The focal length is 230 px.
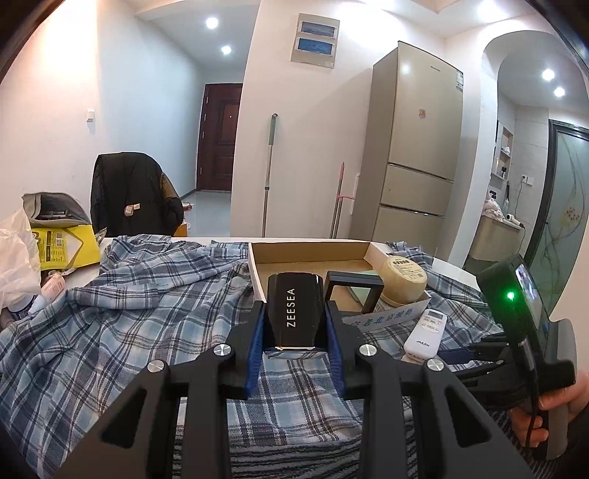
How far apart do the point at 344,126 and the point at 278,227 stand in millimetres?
926

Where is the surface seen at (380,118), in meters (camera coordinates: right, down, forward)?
(0.550, -0.836, 1.203)

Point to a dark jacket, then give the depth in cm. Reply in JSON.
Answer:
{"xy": [133, 195], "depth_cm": 107.0}

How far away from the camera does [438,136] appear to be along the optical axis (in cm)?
104.4

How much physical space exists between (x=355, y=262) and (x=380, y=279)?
178 mm

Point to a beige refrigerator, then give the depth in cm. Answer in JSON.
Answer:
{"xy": [420, 147], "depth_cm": 108.0}

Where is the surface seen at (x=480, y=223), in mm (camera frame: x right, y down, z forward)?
(1560, -216, 1420)

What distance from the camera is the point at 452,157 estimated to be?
109.7 cm

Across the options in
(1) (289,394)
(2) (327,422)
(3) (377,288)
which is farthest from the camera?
(3) (377,288)

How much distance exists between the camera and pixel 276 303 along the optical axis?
0.11 m

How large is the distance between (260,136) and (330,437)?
5.449 feet

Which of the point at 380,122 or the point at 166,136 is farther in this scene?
the point at 166,136

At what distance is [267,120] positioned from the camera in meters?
1.42

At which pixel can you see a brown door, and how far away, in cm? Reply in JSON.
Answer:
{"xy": [219, 136], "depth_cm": 367.4}

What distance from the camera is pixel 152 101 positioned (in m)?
1.84

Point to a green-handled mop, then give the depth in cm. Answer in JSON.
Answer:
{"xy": [269, 162], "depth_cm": 153.7}

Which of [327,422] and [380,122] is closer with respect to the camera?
[327,422]

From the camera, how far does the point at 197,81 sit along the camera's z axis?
286.3cm

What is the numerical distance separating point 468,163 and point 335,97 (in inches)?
43.89

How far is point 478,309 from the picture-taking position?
0.30 m

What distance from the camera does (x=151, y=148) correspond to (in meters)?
2.15
